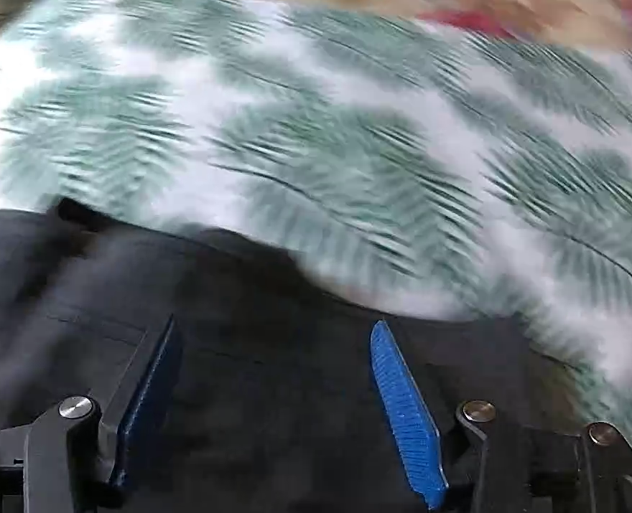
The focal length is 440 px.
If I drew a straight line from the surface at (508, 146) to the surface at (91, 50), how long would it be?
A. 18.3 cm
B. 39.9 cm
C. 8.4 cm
B.
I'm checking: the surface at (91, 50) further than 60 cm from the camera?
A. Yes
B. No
B.
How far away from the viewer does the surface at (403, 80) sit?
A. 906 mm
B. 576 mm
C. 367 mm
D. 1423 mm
C.
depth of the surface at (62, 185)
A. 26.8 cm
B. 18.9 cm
A.
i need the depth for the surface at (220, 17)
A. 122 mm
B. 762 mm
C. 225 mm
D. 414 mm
D.
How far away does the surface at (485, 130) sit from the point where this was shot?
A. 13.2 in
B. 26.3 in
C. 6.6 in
A.
